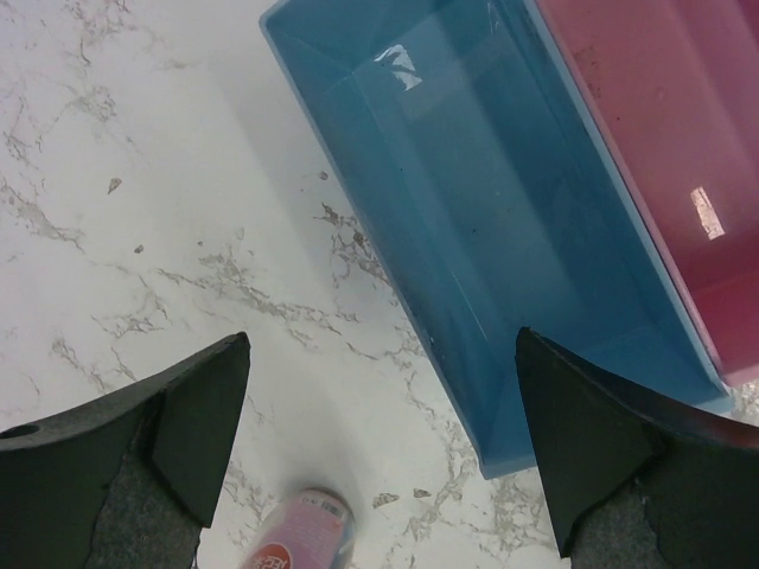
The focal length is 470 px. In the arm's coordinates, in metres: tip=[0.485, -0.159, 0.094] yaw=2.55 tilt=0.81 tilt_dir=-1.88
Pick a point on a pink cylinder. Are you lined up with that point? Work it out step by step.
Pink cylinder: at (303, 535)
Where the gripper would land if it went straight down: (427, 307)
Gap right in the image ≈ -0.053 m
Gap up in the image ≈ -0.106 m
Image right, in the arm's axes = (cos(yaw), sin(yaw)) = (cos(2.55), sin(2.55)) = (-0.830, 0.558)
Image up, in the arm's axes = (-sin(yaw), cos(yaw)) = (-0.558, -0.830)
Move = gap right · image right + gap up · image up = -0.053 · (-0.830, 0.558) + (-0.106) · (-0.558, -0.830) = (0.103, 0.058) m
New position = tip + move = (0.485, -0.159) + (0.103, 0.058) = (0.588, -0.101) m
Distance to move = √(0.103² + 0.058²) = 0.118 m
Lined up (within 0.02 m)? 0.118 ≥ 0.02, so no
